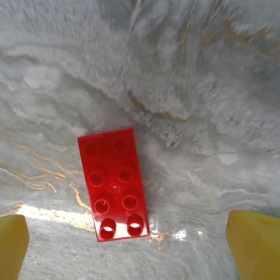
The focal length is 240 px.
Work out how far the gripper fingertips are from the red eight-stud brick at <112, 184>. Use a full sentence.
Distance from the claw tips to the red eight-stud brick at <112, 184> is estimated at 0.043 meters.
